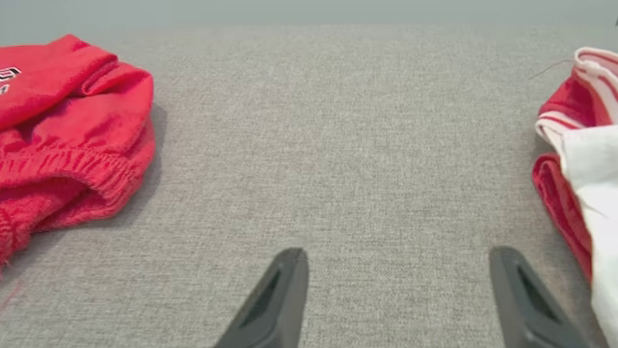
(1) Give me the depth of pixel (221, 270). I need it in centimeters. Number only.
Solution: 18.4
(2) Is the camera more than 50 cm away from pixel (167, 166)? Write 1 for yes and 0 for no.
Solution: 0
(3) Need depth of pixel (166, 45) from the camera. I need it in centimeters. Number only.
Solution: 39.7
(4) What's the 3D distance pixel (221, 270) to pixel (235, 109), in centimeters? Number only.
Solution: 12.3
